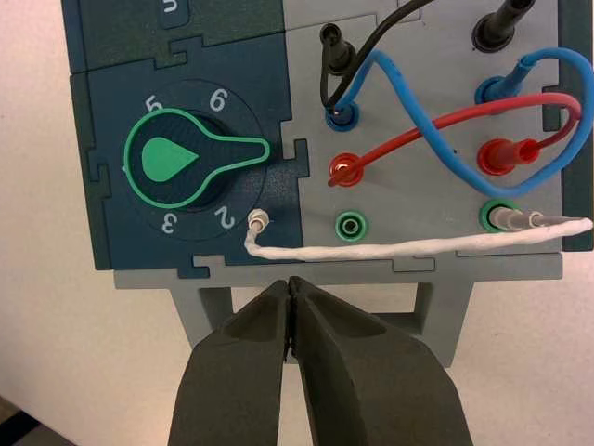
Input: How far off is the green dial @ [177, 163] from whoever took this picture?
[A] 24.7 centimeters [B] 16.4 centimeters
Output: B
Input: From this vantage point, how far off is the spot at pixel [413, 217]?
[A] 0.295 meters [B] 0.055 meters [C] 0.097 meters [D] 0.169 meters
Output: D
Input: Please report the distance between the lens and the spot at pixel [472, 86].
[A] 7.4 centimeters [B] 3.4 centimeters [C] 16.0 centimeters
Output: C
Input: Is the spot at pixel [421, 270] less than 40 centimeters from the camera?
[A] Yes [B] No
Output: A
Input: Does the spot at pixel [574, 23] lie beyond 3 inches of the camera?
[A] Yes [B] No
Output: A
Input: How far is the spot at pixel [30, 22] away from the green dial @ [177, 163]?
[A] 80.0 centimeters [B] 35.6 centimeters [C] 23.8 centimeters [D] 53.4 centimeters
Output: C
